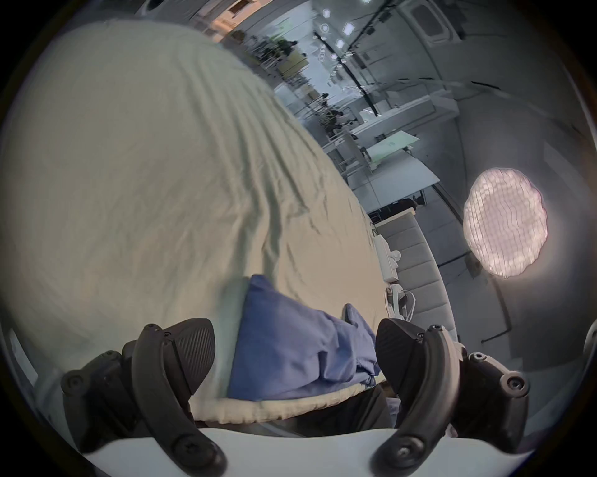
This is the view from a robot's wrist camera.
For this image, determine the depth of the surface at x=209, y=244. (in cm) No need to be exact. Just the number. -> 17
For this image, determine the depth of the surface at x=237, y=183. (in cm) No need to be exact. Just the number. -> 24
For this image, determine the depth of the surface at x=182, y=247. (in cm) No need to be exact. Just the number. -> 14
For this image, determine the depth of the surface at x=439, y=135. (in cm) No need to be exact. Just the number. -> 450
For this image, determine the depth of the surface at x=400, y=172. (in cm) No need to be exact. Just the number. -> 315
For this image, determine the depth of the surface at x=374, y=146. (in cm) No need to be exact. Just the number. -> 398
